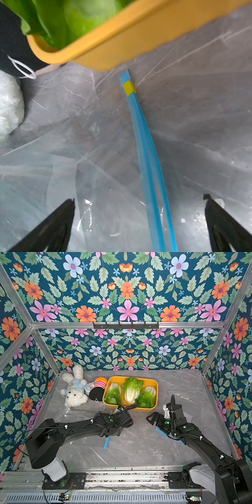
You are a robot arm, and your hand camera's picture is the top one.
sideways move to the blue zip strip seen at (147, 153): 6 mm right.
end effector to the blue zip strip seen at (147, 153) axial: 61 mm.
